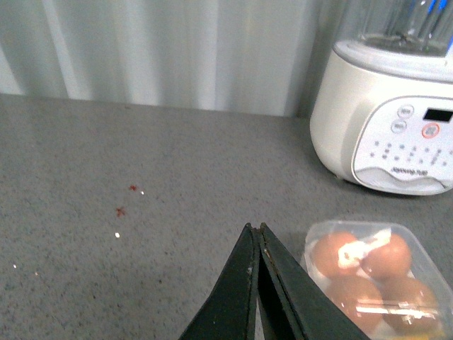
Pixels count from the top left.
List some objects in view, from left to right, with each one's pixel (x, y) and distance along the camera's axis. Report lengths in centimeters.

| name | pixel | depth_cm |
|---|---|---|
| brown egg | [325, 256] | 24.4 |
| brown egg | [356, 296] | 20.5 |
| clear plastic egg container | [379, 275] | 23.2 |
| white kitchen appliance | [381, 120] | 32.3 |
| brown egg | [394, 258] | 23.7 |
| brown egg | [404, 292] | 21.3 |

